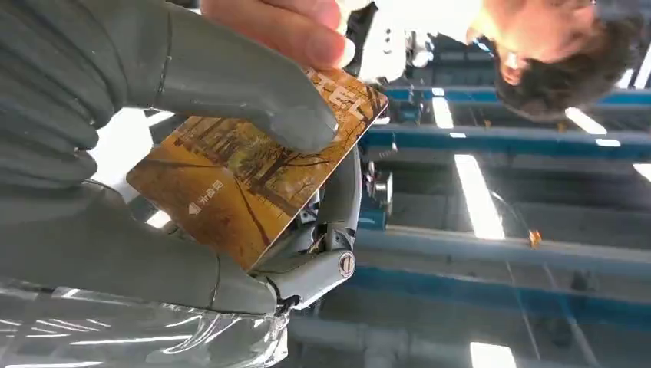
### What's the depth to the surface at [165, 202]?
114 millimeters.

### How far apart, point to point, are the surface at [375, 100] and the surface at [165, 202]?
87 millimeters.

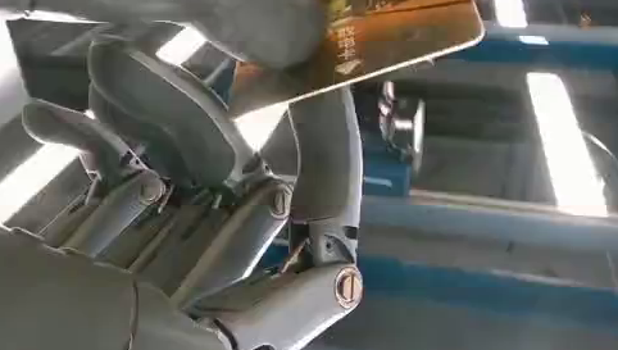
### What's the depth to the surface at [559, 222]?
2106 millimeters.

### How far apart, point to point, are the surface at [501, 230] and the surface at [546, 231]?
168 millimeters.

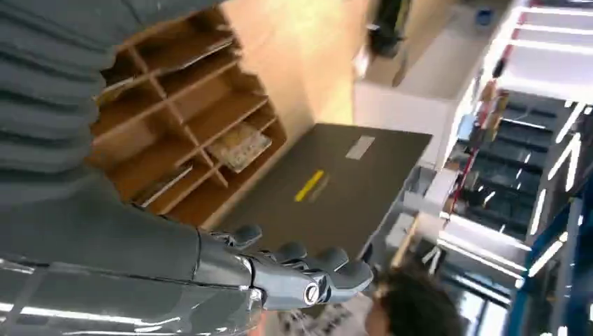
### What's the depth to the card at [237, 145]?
320 millimeters.

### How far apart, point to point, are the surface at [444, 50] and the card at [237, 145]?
1013 millimeters.

